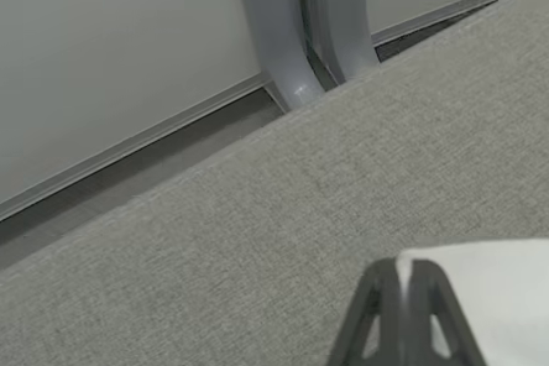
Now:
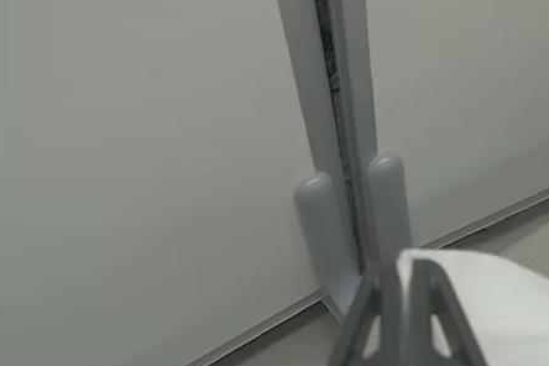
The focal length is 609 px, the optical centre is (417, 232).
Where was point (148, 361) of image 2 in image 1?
[66, 143]
